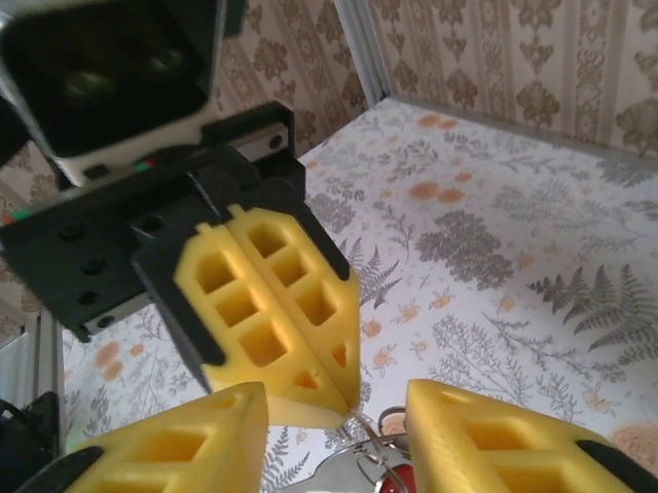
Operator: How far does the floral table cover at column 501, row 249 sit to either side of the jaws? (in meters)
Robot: 0.187 meters right
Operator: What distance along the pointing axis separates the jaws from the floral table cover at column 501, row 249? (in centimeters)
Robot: 32.5 centimeters
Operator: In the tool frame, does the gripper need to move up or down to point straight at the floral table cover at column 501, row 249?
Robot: down
